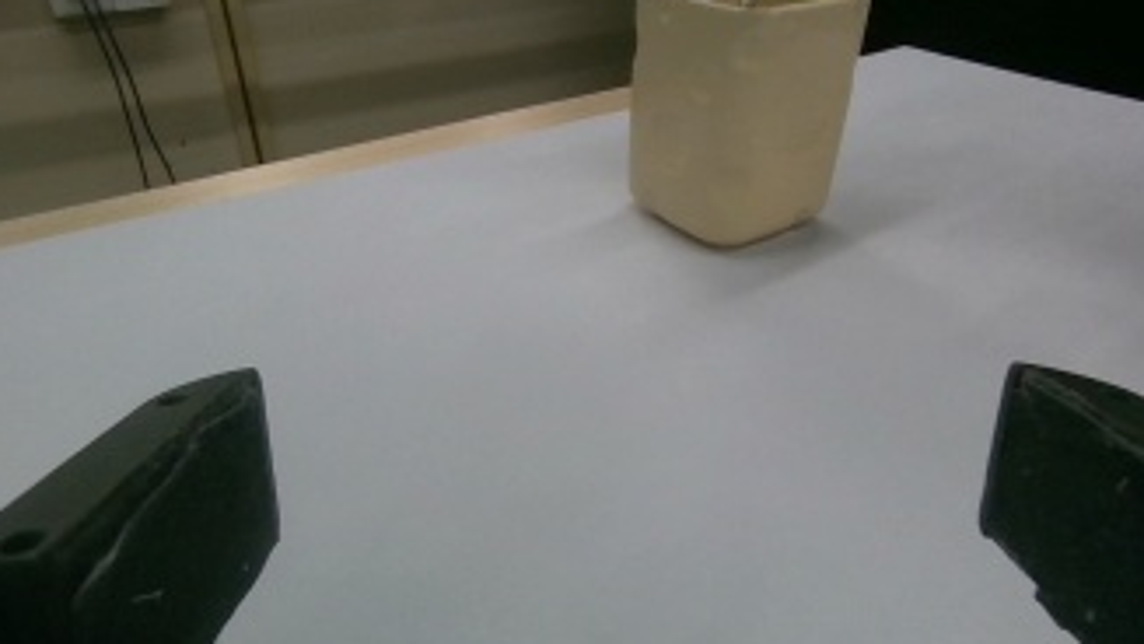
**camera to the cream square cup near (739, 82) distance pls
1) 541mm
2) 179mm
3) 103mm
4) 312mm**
4

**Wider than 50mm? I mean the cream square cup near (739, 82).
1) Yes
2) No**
1

